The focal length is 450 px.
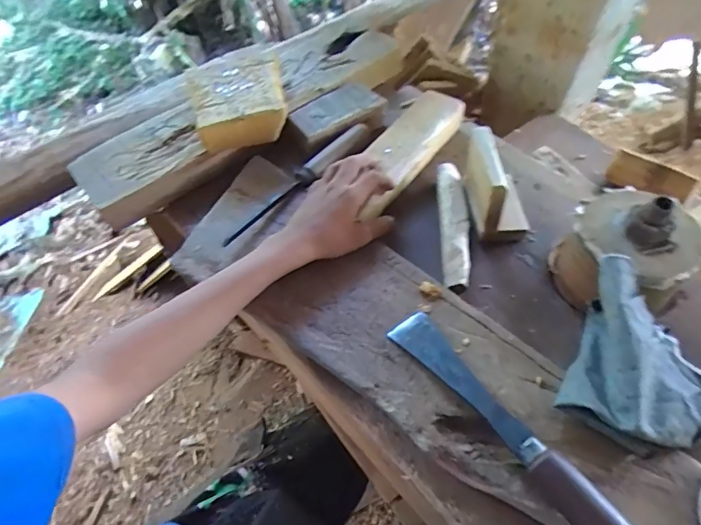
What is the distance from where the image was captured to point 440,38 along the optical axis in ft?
3.451

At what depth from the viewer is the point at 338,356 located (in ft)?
1.281

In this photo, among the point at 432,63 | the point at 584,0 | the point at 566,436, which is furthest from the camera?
the point at 432,63

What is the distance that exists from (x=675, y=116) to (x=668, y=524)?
2.238 metres

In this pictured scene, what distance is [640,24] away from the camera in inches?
69.53

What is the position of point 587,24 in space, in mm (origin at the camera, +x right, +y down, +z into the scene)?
(326, -327, 643)

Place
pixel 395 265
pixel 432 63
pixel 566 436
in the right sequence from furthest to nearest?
1. pixel 432 63
2. pixel 395 265
3. pixel 566 436

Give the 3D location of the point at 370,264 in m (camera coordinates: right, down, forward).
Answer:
(0.020, 0.003, 0.443)

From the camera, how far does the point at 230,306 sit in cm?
39.0

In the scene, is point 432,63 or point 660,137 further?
point 660,137

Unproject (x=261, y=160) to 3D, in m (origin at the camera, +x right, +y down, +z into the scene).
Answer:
(-0.105, -0.119, 0.537)

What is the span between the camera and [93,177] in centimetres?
53.1

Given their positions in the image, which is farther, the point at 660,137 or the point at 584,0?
the point at 660,137

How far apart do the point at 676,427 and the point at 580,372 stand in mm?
70

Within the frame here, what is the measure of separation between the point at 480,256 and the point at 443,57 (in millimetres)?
515

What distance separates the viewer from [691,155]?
5.824 ft

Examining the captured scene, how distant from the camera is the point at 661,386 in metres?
0.340

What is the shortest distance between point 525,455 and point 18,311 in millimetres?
2004

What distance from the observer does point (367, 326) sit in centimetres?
40.4

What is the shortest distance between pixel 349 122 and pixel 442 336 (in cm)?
30.4

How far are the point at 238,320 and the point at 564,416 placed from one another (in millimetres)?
1063

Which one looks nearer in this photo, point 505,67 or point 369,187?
point 369,187

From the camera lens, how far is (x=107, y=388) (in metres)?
0.328
